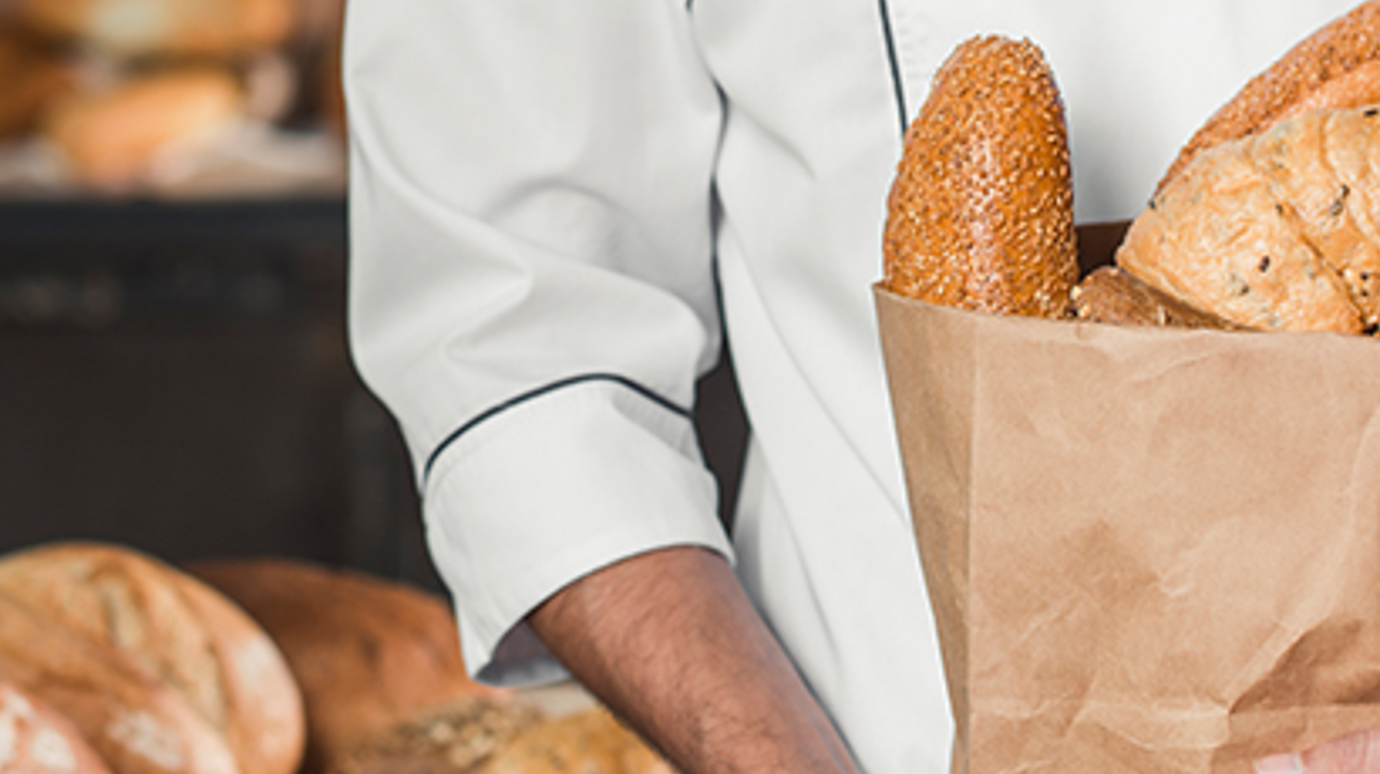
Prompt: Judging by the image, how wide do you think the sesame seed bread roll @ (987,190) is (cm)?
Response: Probably around 5.7 centimeters.

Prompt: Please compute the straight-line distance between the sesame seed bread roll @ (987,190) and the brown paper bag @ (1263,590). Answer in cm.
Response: Somewhere around 15.1 centimeters.

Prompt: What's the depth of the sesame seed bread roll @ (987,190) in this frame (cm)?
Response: 107.5 centimeters, roughly.

